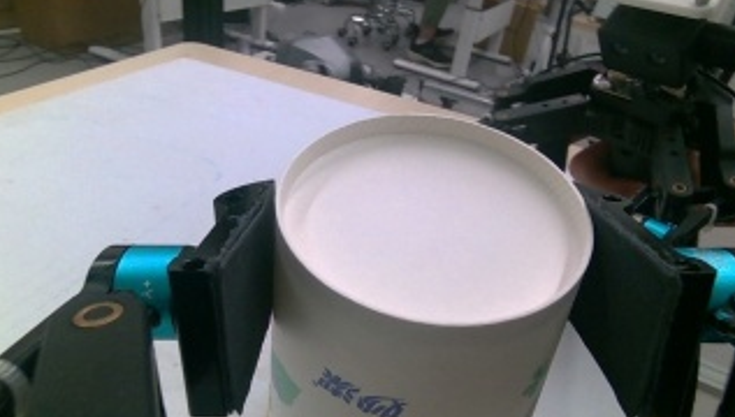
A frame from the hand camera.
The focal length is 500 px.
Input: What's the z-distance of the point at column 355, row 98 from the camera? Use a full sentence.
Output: From where the picture was taken, the point at column 355, row 98 is about 0.59 meters away.
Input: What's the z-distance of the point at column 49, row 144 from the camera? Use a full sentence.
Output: From where the picture was taken, the point at column 49, row 144 is about 0.38 meters away.
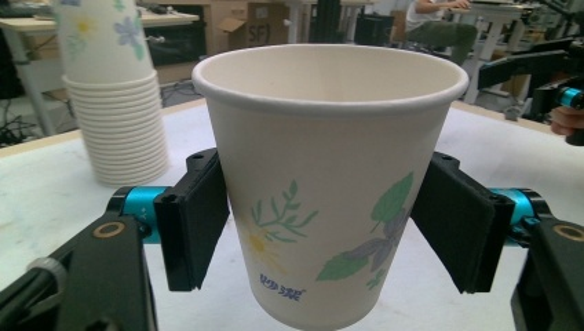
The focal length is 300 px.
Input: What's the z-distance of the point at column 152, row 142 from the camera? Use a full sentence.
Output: From where the picture was taken, the point at column 152, row 142 is about 0.29 meters away.
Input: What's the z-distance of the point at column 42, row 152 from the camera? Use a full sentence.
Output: From where the picture was taken, the point at column 42, row 152 is about 0.33 meters away.
